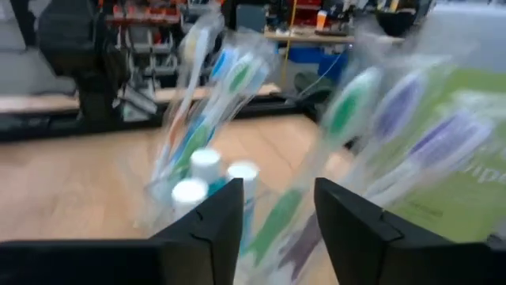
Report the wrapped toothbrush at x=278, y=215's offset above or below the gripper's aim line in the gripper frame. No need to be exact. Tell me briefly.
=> Looks like 32 mm down.
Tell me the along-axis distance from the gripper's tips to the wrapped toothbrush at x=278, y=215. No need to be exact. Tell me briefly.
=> Close to 24 mm.
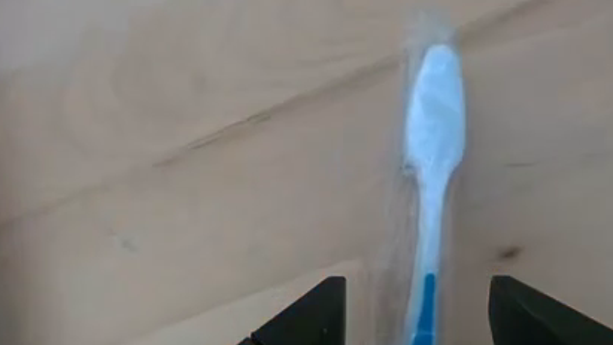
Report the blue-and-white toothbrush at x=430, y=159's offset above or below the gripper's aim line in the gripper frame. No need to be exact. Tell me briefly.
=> Looks like 26 mm up.
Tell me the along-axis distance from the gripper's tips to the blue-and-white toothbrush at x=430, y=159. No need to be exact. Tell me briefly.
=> Close to 20 mm.
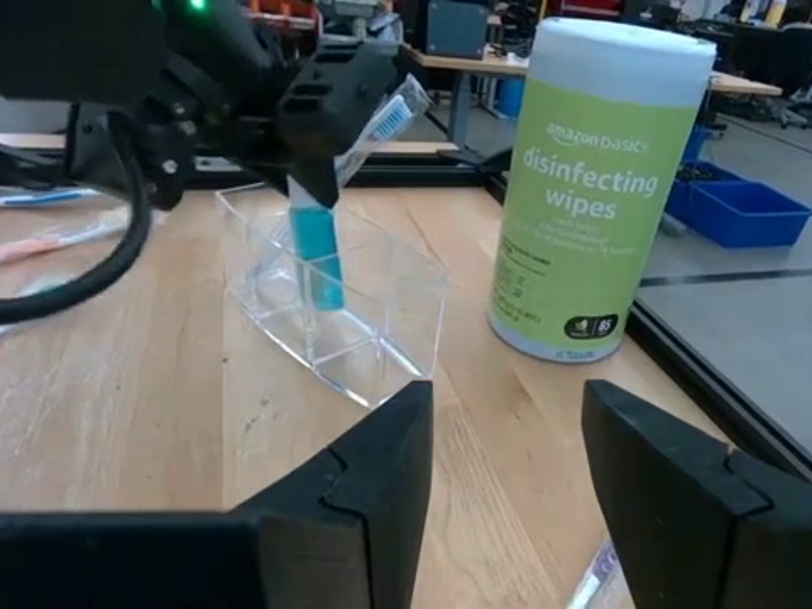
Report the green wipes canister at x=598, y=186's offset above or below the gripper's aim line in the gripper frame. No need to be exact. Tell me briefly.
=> Looks like 9 mm up.
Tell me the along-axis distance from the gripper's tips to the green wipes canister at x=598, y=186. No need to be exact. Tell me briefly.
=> Close to 228 mm.
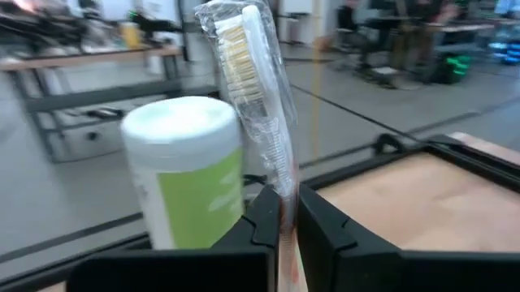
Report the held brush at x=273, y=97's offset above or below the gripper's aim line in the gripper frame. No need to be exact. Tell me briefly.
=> Looks like 41 mm up.
